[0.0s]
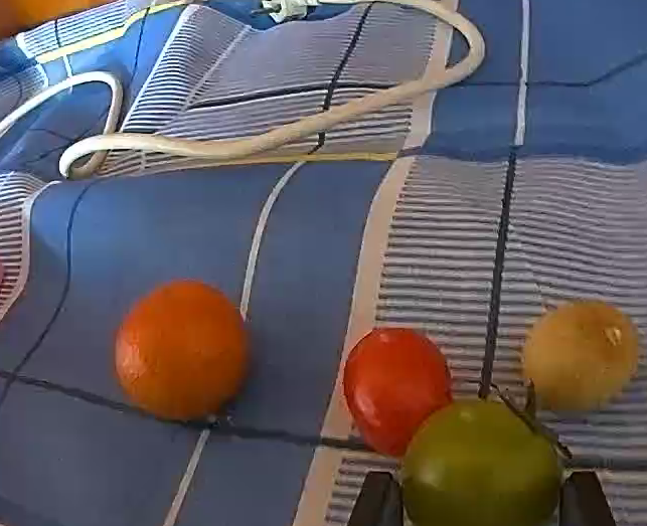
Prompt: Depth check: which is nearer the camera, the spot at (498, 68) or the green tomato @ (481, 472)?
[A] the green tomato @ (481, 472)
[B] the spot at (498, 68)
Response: [A]

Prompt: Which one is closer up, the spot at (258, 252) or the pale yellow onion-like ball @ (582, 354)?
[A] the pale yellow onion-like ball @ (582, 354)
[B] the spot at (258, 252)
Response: [A]

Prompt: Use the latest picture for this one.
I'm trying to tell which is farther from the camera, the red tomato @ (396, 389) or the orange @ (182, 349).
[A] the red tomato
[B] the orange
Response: [B]

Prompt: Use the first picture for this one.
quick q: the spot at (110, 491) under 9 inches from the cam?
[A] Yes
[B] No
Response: [A]

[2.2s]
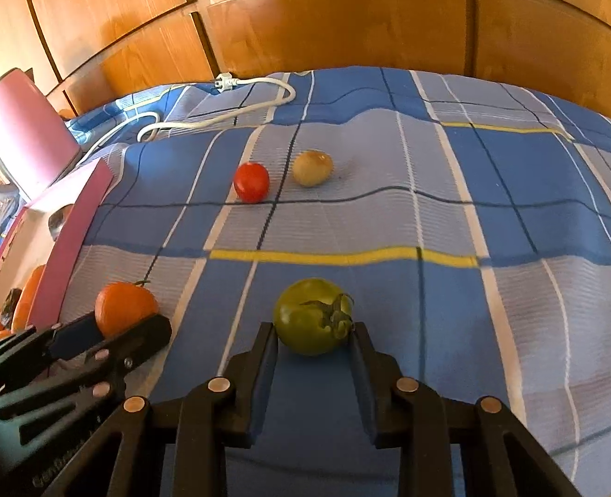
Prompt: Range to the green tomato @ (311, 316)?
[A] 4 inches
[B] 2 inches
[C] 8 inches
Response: [A]

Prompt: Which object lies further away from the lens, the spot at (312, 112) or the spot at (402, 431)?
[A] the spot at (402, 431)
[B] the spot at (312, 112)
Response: [B]

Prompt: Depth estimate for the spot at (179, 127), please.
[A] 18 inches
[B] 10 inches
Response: [B]

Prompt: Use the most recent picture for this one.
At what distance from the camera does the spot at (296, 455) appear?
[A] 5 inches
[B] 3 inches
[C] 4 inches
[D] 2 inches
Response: [C]

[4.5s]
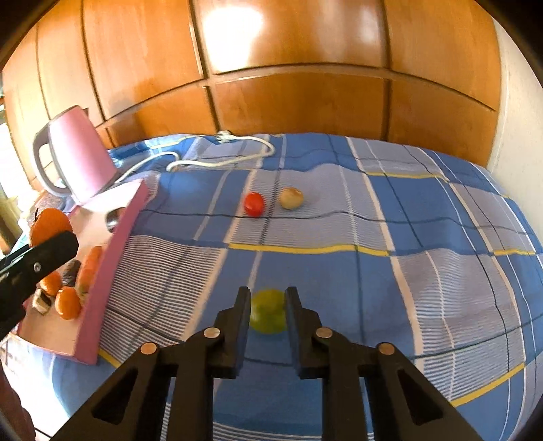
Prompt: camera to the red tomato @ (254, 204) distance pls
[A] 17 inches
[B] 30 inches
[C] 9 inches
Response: [C]

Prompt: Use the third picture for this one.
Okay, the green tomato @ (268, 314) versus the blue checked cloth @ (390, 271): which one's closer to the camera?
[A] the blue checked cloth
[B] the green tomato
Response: [B]

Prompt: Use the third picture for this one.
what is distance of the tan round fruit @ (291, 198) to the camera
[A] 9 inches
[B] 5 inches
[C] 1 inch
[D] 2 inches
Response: [A]

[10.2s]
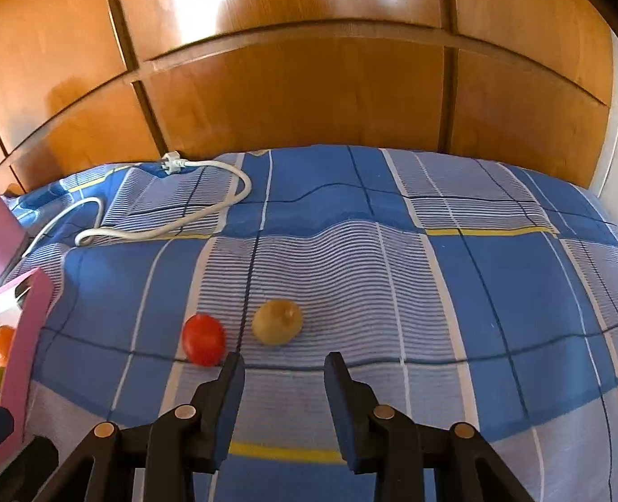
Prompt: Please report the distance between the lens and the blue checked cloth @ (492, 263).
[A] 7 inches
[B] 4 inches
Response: [A]

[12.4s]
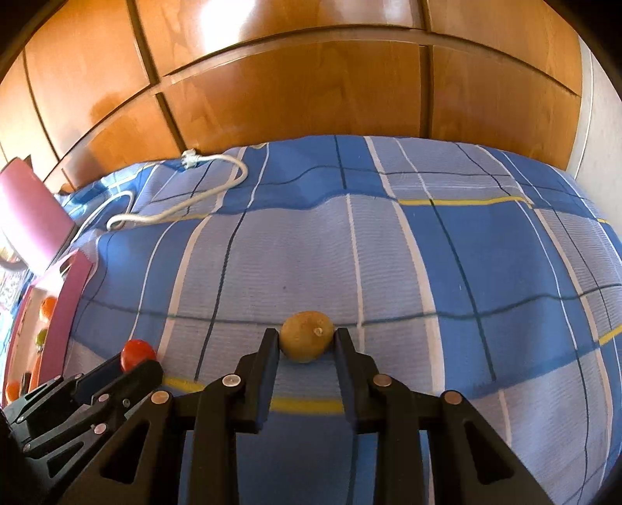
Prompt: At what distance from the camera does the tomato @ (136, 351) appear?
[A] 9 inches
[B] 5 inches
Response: [B]

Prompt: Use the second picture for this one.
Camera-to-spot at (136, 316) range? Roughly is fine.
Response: 5 inches.

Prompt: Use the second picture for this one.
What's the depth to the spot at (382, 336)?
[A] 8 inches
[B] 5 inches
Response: [B]

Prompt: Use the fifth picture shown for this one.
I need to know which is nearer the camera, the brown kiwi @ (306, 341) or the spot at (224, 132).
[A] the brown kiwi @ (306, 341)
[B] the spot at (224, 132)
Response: [A]

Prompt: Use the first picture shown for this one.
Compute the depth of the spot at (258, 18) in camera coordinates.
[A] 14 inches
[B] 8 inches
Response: [A]

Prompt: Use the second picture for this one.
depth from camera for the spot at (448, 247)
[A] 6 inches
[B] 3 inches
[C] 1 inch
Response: [A]

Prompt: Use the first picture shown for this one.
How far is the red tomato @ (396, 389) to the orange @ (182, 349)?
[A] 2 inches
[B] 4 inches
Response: [A]

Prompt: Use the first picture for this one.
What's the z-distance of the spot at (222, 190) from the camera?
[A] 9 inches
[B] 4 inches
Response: [A]

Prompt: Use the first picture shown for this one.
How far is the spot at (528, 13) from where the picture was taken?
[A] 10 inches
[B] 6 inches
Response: [A]

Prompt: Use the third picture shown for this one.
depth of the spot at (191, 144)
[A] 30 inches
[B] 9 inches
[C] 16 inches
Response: [C]

